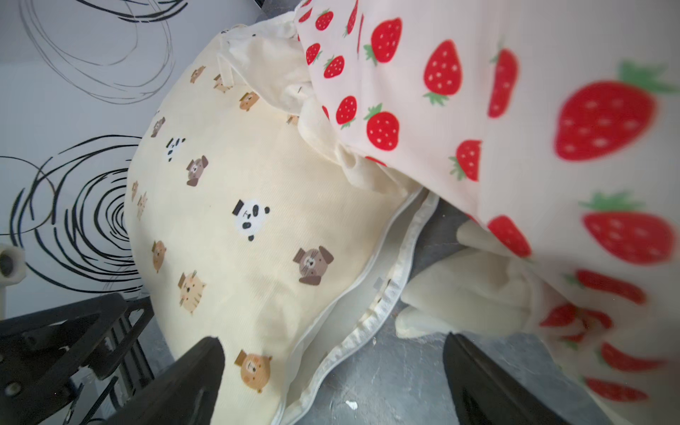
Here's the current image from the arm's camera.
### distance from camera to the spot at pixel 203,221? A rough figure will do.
21 centimeters

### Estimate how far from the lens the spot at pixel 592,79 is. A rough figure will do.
6 centimeters

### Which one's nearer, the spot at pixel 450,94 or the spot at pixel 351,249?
the spot at pixel 450,94

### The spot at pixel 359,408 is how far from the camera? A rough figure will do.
21 centimeters

